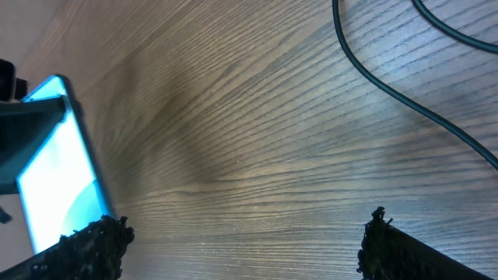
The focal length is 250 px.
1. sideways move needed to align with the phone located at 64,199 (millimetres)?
138 to the left
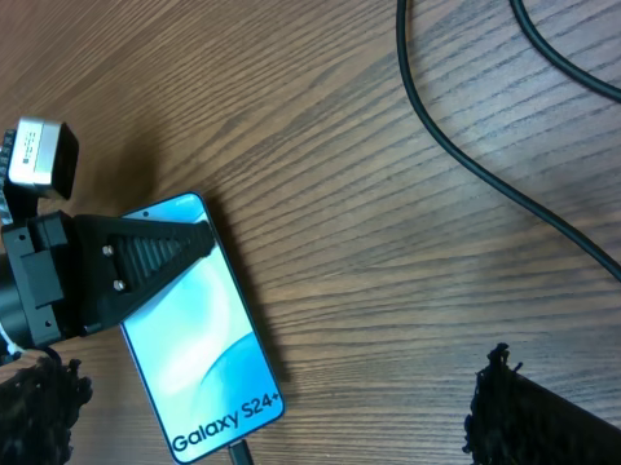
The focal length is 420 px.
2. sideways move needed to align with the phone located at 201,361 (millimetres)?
50 to the left
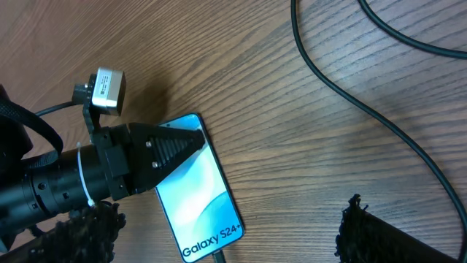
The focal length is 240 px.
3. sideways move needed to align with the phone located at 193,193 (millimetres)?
45 to the left
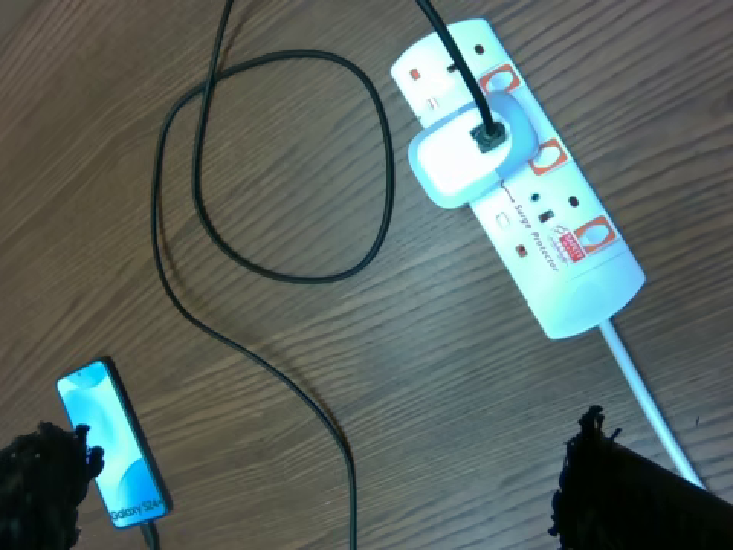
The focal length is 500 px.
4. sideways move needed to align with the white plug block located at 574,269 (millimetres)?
145 to the right
